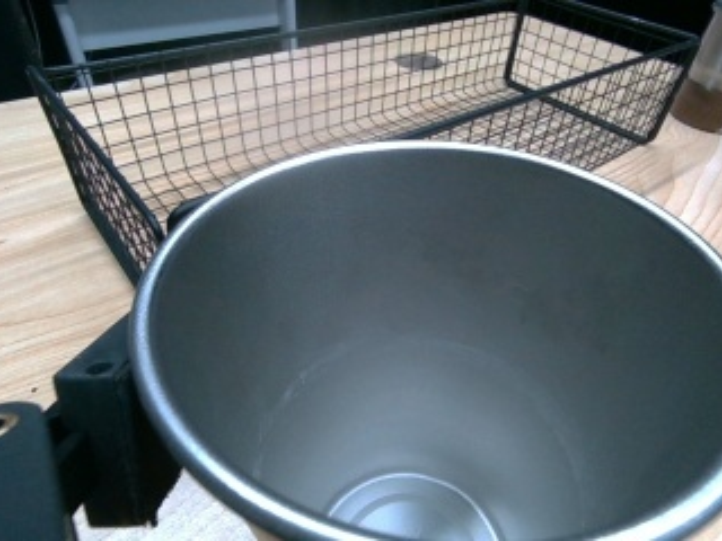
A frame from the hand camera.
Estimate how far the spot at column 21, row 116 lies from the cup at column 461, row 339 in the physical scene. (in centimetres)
Around 38.2 centimetres.
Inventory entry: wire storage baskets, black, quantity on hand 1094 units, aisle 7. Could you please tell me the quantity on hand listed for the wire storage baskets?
The quantity on hand is 1094 units.
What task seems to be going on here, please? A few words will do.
Handling a metal cup
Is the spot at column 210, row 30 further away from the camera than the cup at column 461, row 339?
Yes.
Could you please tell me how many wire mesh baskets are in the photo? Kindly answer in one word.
One
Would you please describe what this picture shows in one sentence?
An empty, round metal container with a shiny rim is in the foreground, with a black wire mesh basket behind it on a light wooden table and part of a black gripper at the lower left.
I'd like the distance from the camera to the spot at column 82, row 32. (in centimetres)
Around 149.8 centimetres.
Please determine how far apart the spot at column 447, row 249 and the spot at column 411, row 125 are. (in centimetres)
Around 29.4 centimetres.
